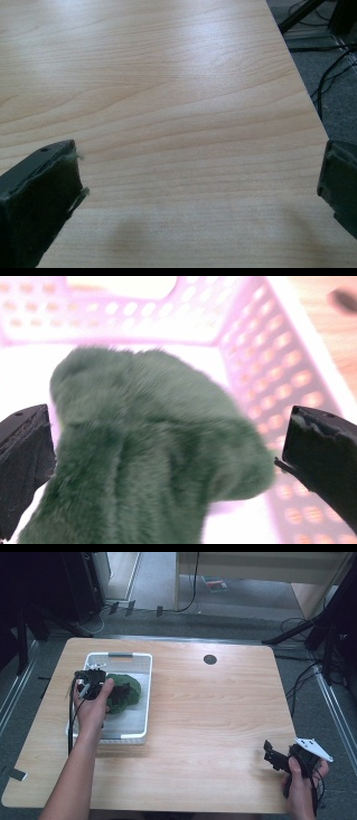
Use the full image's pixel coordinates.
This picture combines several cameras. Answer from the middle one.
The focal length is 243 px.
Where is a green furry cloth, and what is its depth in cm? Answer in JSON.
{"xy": [146, 460], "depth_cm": 11.1}
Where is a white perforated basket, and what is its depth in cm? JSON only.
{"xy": [290, 382], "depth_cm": 15.6}
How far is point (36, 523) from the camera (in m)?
0.113
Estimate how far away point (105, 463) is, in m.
0.108
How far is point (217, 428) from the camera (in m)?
0.117
